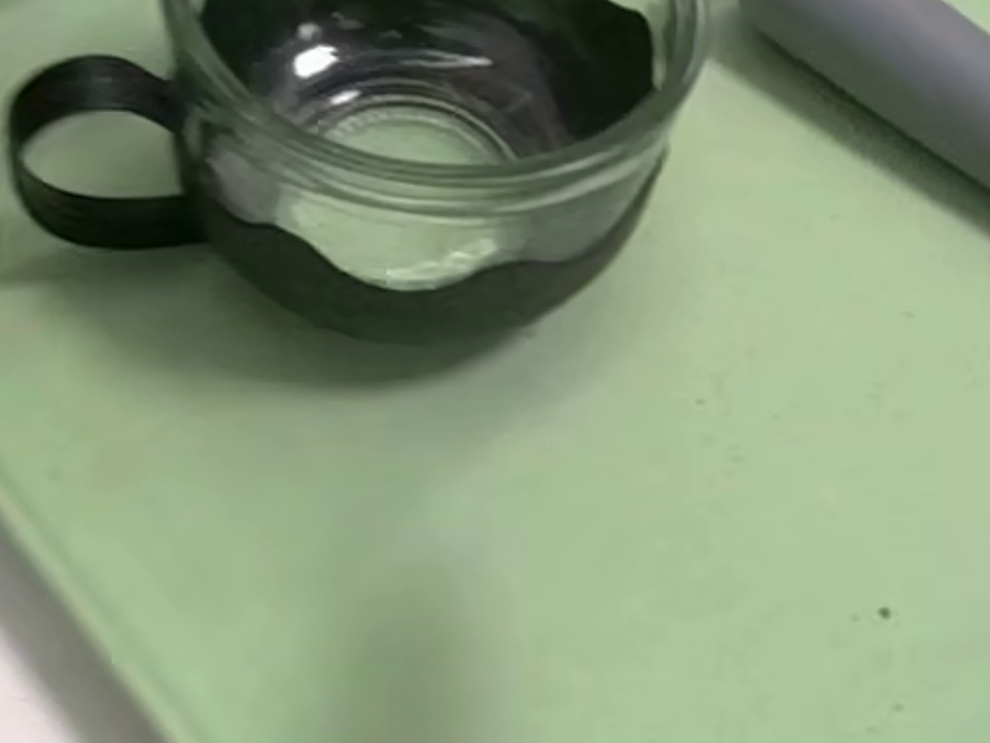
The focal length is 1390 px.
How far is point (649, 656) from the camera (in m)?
0.190
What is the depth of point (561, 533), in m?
0.200
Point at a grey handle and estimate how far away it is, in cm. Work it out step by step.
Position in the image: (840, 9)
Endpoints: (871, 108), (945, 2)
Size in pixels = √((945 - 871)² + (108 - 2)²) = 129 px
True size ≈ 2.2 cm
Depth = focal length × true size / size in pixels = 1390 × 2.2 / 129 = 23.7 cm
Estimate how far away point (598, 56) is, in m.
0.219
